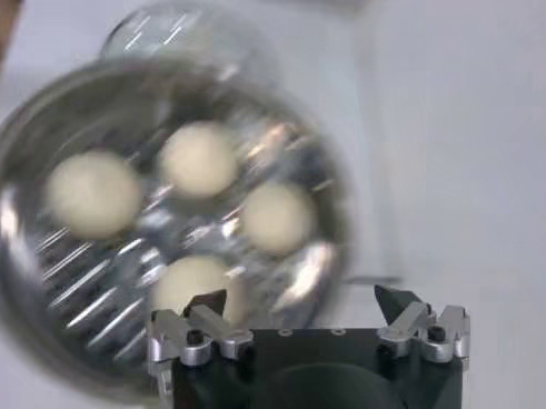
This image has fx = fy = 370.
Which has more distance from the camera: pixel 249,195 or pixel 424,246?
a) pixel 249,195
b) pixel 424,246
b) pixel 424,246
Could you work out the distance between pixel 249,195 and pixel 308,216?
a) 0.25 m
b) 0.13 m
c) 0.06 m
c) 0.06 m
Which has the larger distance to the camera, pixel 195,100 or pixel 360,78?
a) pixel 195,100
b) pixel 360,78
b) pixel 360,78
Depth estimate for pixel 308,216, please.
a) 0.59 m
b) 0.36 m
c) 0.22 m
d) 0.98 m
b) 0.36 m
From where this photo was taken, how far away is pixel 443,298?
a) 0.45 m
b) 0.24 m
a) 0.45 m
